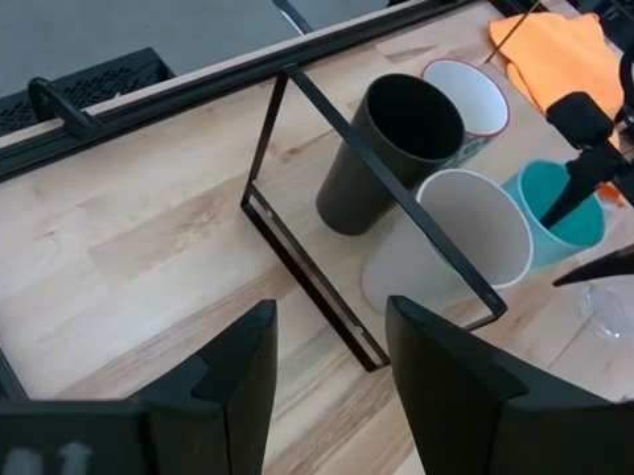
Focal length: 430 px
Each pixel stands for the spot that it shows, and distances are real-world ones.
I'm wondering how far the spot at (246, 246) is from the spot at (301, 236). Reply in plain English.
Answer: About 2.4 in apart.
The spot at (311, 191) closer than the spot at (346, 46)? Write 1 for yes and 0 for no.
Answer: 1
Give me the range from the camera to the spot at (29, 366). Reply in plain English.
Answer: It's 12.1 in away.
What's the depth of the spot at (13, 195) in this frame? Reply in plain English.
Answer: Looks like 14.0 in.
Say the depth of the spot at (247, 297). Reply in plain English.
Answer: Maybe 15.2 in.
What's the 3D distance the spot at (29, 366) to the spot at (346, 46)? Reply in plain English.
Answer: Roughly 20.2 in in a straight line.
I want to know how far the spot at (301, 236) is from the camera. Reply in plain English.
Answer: I'd estimate 15.0 in.
